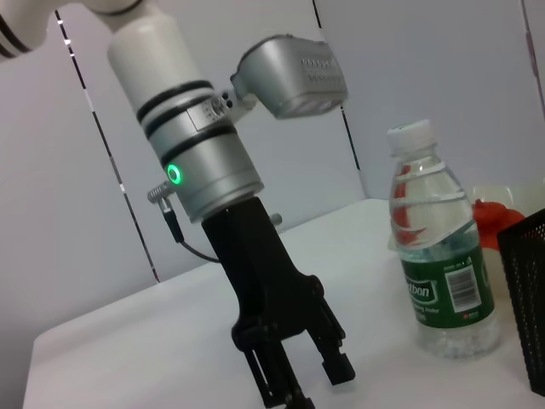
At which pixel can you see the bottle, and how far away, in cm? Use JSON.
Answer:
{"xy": [438, 255], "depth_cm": 37.1}

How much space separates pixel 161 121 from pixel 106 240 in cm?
54.4

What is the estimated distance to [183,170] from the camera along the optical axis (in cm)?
34.1

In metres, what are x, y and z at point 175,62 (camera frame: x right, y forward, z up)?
(-0.068, 0.343, 0.095)

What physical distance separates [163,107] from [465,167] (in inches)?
19.54

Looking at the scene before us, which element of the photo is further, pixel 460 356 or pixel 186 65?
pixel 460 356

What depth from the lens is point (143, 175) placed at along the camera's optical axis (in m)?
0.839

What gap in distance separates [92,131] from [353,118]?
435mm

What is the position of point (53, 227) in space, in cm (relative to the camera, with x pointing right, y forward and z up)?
(-34.8, 80.4, -3.4)

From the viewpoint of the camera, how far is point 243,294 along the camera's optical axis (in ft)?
1.133

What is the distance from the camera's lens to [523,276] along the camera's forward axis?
304 millimetres

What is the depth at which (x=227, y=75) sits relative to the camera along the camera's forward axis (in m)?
0.857

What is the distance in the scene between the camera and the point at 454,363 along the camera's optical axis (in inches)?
15.32

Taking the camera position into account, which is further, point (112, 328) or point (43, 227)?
point (43, 227)

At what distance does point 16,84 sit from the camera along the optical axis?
2.503 ft

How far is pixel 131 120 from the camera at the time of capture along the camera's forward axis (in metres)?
0.823

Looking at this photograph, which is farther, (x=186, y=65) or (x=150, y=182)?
(x=150, y=182)

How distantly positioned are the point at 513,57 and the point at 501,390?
0.389 m
